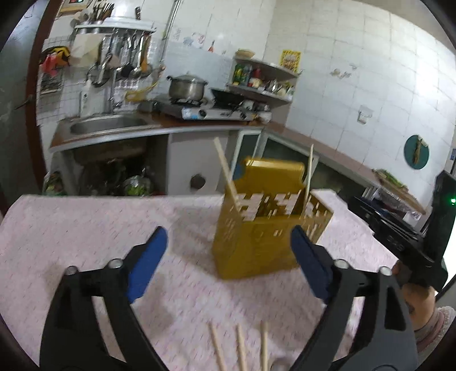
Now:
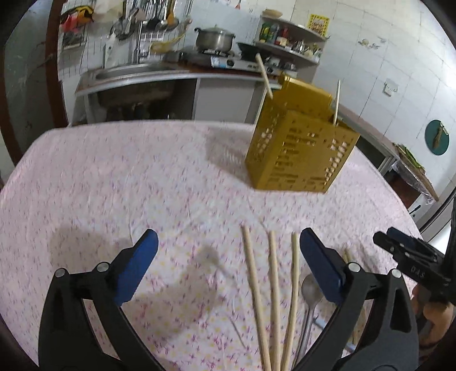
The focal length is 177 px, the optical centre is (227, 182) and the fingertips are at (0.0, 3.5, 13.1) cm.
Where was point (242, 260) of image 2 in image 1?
[211, 353]
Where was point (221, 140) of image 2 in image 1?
[187, 224]
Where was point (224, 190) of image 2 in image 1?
[190, 287]
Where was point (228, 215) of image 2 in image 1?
[196, 314]
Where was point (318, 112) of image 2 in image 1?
[288, 188]
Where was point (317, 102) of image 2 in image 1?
[286, 178]
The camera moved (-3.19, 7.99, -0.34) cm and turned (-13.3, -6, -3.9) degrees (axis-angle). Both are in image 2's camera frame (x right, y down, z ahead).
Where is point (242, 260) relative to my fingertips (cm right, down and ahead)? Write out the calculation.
Match in image 1: (211, 353)
Lens distortion: too large to triangulate
Depth ≈ 18.1 cm
Right of the camera ≈ 1.7 cm
Down from the camera ≈ 8.7 cm
From the fingertips = (right, down, depth) - fingertips = (1.7, 8.7, 18.1) - (0.0, 3.5, 13.1) = (1.7, 5.2, 5.0) cm
Would closing now pinch that exact spot? no
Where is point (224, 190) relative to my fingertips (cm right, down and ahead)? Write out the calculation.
Match in image 1: (190, 287)
Lens distortion: too large to triangulate
Depth ≈ 25.0 cm
Right of the camera = (x - centre x) · depth / focal length = (224 - 227) · 25.0 / 177 = -0.4 cm
Down from the camera = (y - centre y) · depth / focal length = (190 - 182) · 25.0 / 177 = 1.1 cm
From the fingertips = (right, down, depth) - fingertips = (-0.4, 1.1, 25.0) - (0.0, 3.5, 13.1) = (-0.4, -2.4, 11.9) cm
Would closing now pinch that exact spot? no
